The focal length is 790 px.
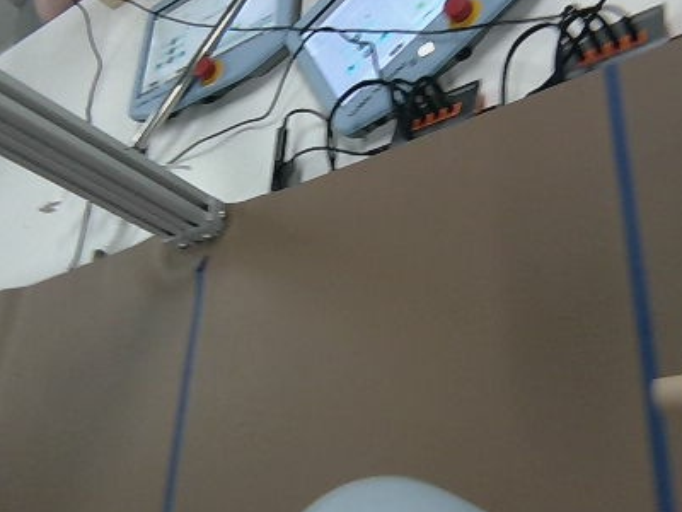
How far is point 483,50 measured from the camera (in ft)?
2.532

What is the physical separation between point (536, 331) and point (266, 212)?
0.992ft

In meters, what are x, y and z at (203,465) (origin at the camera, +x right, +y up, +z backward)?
(-0.111, -0.169, -0.653)

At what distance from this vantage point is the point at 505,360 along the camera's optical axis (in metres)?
0.518

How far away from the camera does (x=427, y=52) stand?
30.63 inches

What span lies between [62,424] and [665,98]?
24.68 inches

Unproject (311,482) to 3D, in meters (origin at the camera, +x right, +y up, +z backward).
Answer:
(-0.021, -0.162, -0.578)

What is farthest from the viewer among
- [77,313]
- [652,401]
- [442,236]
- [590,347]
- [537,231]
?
[77,313]

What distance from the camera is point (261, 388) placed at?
25.36 inches

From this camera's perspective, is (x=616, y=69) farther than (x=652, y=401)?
Yes

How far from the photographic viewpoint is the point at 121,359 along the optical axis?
77.5 cm

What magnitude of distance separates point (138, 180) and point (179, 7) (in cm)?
56.7

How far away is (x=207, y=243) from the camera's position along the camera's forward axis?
0.759 m

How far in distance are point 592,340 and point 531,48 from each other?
354mm

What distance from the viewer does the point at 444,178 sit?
608 mm

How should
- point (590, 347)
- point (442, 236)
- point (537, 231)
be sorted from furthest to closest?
point (442, 236)
point (537, 231)
point (590, 347)

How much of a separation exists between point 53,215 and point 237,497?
72.5 centimetres

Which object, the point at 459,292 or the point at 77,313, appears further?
the point at 77,313

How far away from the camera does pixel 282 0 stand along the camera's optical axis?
3.234ft

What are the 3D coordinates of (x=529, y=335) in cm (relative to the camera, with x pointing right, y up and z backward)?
(12.2, -5.1, -51.4)

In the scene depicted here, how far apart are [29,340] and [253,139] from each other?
34.3cm

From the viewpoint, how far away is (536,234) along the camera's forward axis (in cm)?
53.8

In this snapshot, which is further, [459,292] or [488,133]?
[488,133]
